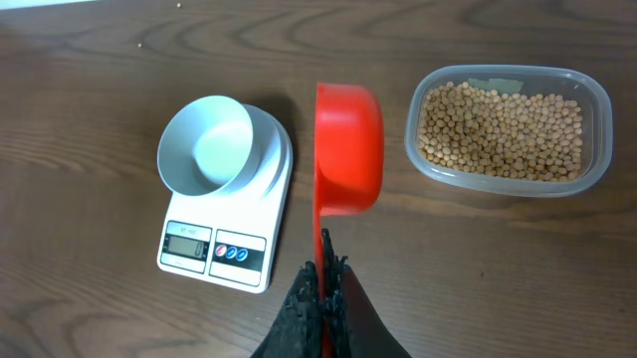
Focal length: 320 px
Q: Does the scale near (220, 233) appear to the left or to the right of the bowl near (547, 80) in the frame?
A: Left
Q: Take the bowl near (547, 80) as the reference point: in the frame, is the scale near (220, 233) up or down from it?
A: Down
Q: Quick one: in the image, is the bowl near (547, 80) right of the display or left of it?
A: Right
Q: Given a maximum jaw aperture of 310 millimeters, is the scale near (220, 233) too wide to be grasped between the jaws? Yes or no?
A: No
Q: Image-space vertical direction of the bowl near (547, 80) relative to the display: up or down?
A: Up
